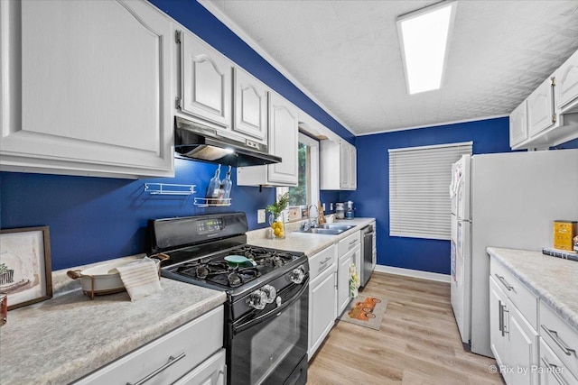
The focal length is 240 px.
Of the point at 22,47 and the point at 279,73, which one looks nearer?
the point at 22,47

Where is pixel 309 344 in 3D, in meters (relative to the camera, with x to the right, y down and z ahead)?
(0.15, 1.09, 1.71)

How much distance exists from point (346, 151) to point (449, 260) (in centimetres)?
227

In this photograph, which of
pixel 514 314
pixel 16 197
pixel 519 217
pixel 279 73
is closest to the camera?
pixel 16 197

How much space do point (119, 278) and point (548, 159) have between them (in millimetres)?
2673

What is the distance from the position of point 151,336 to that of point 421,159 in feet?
13.7

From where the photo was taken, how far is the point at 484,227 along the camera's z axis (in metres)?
1.89

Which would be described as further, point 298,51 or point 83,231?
point 298,51

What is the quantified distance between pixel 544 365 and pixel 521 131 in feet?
8.97

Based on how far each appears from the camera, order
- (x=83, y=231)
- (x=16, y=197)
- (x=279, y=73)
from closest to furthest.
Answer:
(x=16, y=197) → (x=83, y=231) → (x=279, y=73)

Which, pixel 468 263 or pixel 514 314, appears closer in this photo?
pixel 514 314

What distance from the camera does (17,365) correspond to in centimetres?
54

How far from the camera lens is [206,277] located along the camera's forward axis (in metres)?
1.12

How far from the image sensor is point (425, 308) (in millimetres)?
2717

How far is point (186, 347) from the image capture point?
809 mm

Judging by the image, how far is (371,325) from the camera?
2.36 m

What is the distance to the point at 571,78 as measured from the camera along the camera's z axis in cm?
175

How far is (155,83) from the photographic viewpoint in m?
1.03

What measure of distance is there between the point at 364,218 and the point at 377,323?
2019 mm

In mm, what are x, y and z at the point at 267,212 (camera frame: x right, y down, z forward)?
(-198, 186, 2242)

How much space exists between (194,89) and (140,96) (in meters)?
0.28

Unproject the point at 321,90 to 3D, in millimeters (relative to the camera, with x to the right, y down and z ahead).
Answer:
(369, -1142, 2686)

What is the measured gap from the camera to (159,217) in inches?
53.9
